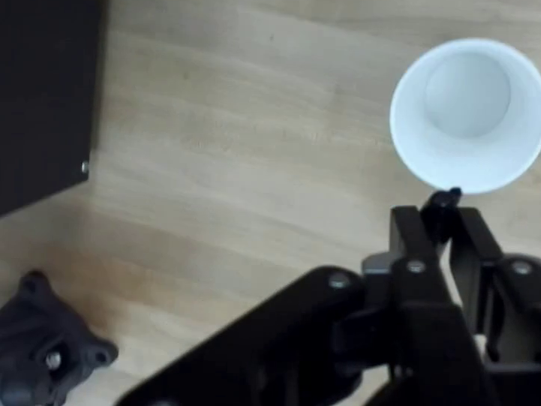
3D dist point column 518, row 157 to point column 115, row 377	46.8 centimeters
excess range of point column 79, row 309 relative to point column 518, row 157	27.1 centimeters
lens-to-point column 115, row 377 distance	60.0 centimeters
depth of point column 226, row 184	48.2 centimeters
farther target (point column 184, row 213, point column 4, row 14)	Point column 184, row 213
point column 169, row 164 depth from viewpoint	49.4 centimeters
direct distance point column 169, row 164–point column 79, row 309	19.5 centimeters
